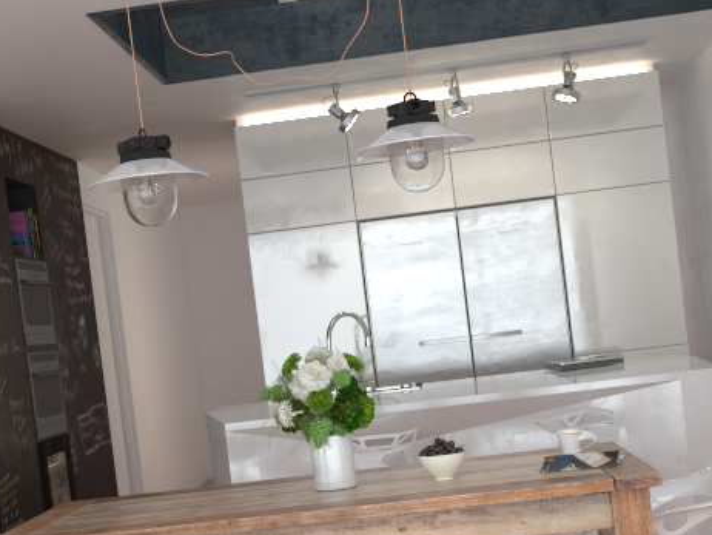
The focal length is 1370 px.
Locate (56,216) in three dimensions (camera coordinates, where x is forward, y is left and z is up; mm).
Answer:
(8182, 1797, 304)

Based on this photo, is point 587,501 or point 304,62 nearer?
point 587,501

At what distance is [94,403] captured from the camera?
8496mm

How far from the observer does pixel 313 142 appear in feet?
25.8

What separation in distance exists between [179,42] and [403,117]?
2.80 metres

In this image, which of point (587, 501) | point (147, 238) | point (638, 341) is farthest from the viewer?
point (147, 238)

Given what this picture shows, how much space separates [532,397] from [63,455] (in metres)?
3.02

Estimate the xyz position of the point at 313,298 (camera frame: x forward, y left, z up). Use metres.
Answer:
(7.83, 0.24, -0.18)

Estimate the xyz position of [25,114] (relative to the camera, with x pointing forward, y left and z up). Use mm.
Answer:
(7049, 1699, 781)

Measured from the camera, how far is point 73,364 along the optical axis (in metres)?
8.10

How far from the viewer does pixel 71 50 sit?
5740 mm

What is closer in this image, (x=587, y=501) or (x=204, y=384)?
(x=587, y=501)

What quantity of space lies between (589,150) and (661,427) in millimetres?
2374

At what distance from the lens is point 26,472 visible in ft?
22.6

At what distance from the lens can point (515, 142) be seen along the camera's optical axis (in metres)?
7.81

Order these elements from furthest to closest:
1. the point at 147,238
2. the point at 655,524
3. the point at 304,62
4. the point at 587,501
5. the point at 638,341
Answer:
the point at 147,238, the point at 638,341, the point at 304,62, the point at 655,524, the point at 587,501

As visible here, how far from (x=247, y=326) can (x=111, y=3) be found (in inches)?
296

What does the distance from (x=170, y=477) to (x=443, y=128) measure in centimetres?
703

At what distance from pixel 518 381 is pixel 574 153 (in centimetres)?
205

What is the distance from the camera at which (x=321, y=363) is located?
4.21 metres

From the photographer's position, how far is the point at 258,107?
25.3 feet

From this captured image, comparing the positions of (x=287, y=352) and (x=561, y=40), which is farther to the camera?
(x=287, y=352)

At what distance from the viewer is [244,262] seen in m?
12.5
